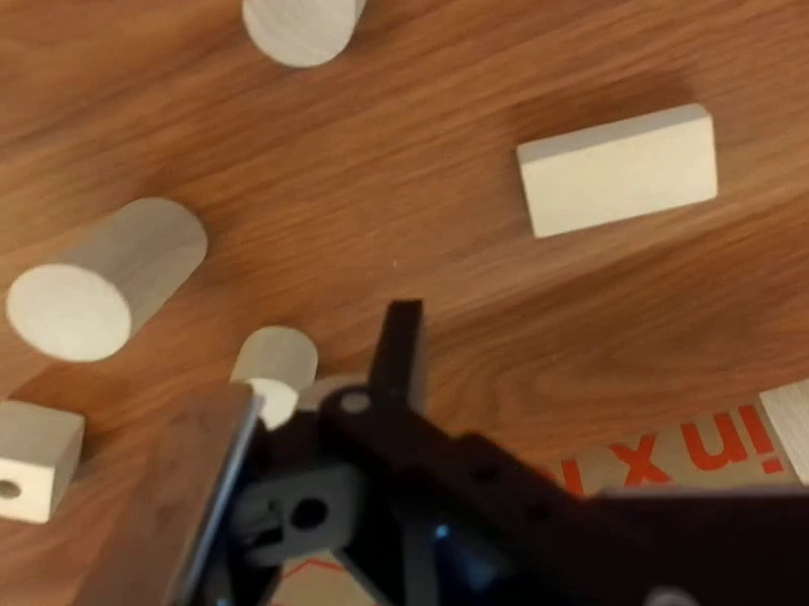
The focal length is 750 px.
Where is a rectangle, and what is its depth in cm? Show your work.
Position in the image: (619, 171)
Endpoints: (525, 193), (714, 148)
Apparent span = sqrt((714 - 525)^2 + (193 - 148)^2) = 194 px
Real span: about 6.1 cm
Depth = focal length * real span / apparent span = 750 * 6.1 / 194 = 23.6 cm
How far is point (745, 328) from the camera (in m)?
0.29
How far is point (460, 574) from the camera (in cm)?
10.2
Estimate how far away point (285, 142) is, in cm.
24.3
